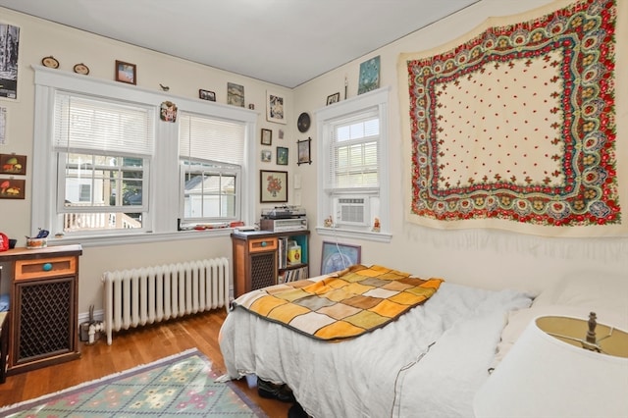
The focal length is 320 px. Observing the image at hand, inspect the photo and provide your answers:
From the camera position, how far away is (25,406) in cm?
177

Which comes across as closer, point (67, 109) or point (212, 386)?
point (212, 386)

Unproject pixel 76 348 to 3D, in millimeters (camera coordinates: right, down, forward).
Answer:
(-1738, 1022, 2311)

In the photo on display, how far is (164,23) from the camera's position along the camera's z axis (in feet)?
8.46

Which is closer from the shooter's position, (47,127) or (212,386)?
(212,386)

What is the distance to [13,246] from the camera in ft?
7.52

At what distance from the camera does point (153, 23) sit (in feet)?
8.46

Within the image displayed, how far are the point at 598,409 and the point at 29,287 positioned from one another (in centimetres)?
291

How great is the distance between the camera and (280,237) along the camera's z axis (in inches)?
139

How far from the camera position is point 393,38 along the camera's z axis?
2855 mm

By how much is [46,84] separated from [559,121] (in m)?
3.71

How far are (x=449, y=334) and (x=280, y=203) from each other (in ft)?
9.05

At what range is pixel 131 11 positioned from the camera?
2420 mm

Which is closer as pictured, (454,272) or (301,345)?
(301,345)

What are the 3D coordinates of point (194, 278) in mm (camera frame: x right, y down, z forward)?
(-1146, 665, 3041)

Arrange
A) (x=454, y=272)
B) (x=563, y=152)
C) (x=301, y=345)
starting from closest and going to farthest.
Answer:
(x=301, y=345)
(x=563, y=152)
(x=454, y=272)

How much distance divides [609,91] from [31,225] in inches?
158

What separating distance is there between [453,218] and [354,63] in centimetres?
189

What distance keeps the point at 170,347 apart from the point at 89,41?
2.68 metres

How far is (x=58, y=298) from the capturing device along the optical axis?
7.42 feet

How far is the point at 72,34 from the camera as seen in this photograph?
265 centimetres

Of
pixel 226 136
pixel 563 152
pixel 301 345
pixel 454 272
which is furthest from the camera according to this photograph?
pixel 226 136

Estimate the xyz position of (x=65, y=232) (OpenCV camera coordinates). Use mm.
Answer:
(-2117, 196, 2691)
